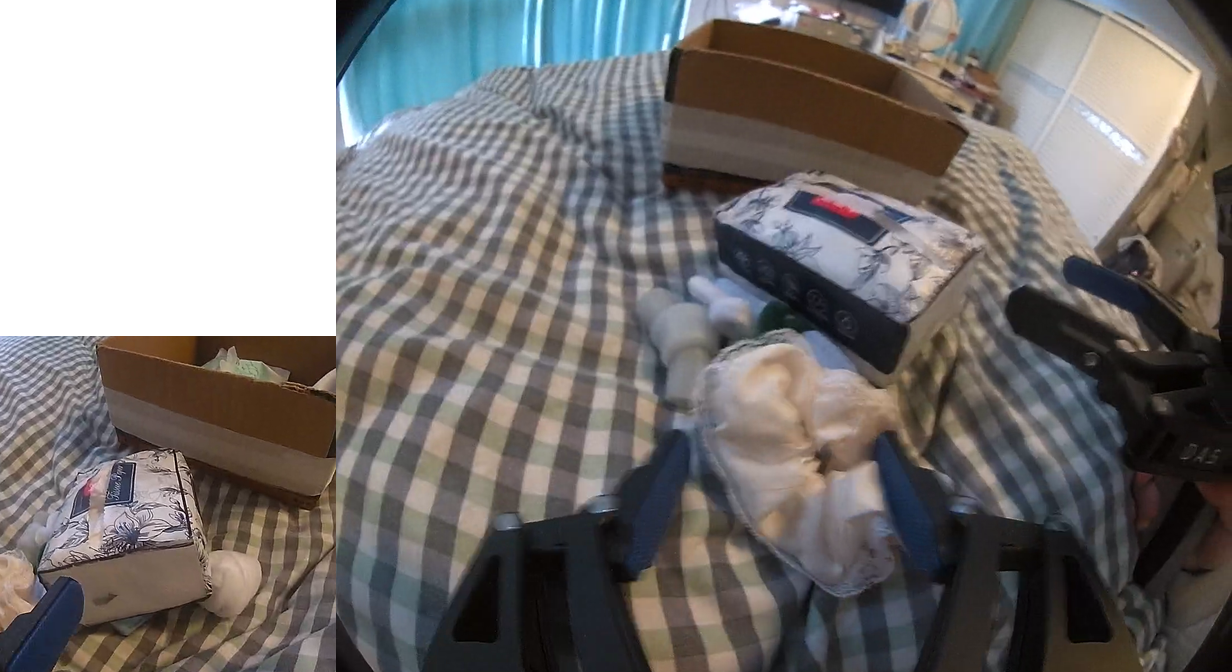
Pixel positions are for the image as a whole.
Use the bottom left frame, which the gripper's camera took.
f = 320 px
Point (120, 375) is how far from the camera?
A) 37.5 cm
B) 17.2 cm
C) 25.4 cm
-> C) 25.4 cm
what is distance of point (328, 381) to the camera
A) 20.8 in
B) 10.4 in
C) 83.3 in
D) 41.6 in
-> B) 10.4 in
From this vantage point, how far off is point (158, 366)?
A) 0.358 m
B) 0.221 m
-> B) 0.221 m
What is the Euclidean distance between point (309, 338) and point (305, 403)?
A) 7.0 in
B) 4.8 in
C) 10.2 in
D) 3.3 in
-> A) 7.0 in
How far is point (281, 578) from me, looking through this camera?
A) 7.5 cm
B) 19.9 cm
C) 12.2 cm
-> B) 19.9 cm
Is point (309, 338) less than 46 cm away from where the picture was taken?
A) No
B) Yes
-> B) Yes
